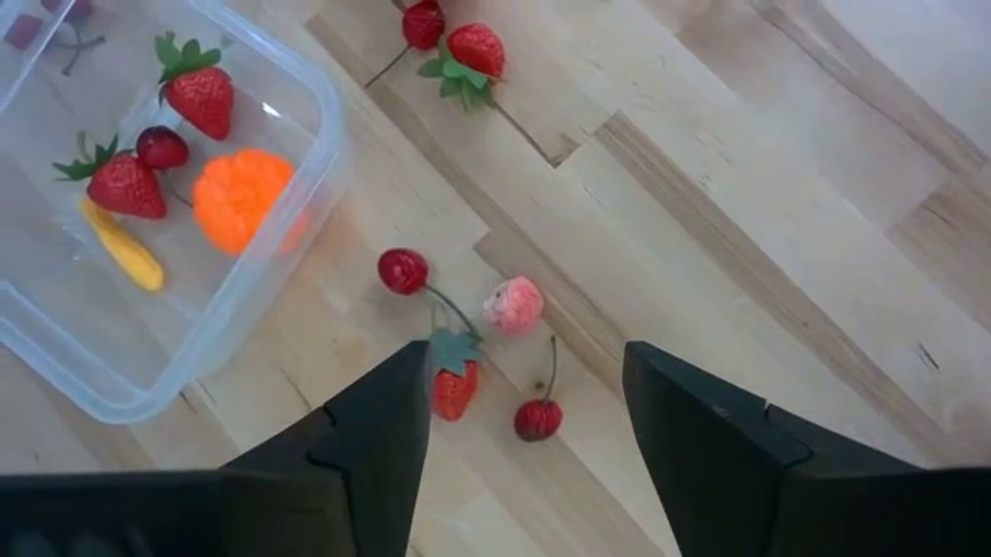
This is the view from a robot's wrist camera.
The in-plane displacement between the gripper axis and the pink berry seen at x=25, y=28 amounts to 0.290 m left and 0.090 m up.
For the jaws to point directly at the strawberry seen at x=197, y=87, the camera frame direction is up.
The distance separating the tupperware seen at x=118, y=341 from the fingertips is 0.280 m.
Ignoring sideways offset, the pink berry seen at x=25, y=28 is ahead of the fingertips along the tool axis by 0.235 m.
For alignment with the strawberry seen at x=197, y=87, the direction of travel is left.
Looking through the camera, the strawberry seen at x=197, y=87 is about 0.248 m away.
